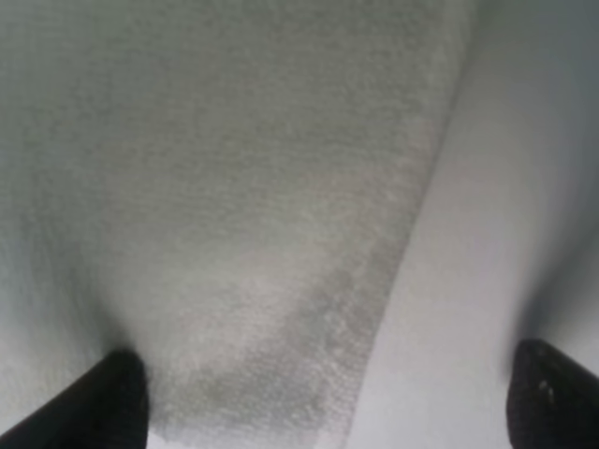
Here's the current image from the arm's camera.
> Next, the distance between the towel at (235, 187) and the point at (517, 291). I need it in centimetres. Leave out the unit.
5.9
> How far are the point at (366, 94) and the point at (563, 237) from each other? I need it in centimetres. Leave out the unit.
4.6
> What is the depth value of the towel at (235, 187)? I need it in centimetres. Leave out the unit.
10.3
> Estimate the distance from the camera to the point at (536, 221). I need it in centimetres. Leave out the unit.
10.5
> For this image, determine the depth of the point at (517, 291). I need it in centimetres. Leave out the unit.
11.2
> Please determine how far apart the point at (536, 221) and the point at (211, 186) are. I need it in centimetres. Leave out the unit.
6.0
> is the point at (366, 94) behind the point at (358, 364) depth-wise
no
